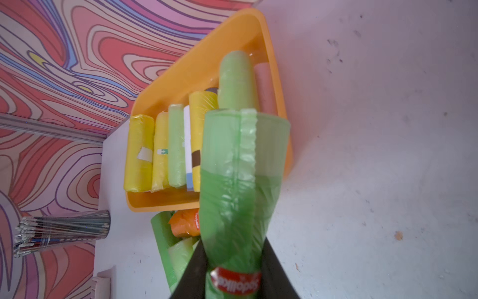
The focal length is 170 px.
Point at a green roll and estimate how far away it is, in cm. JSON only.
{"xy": [238, 97], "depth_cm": 19.8}
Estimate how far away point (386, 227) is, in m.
0.172
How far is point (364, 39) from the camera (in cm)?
21.0
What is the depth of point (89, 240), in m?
0.510
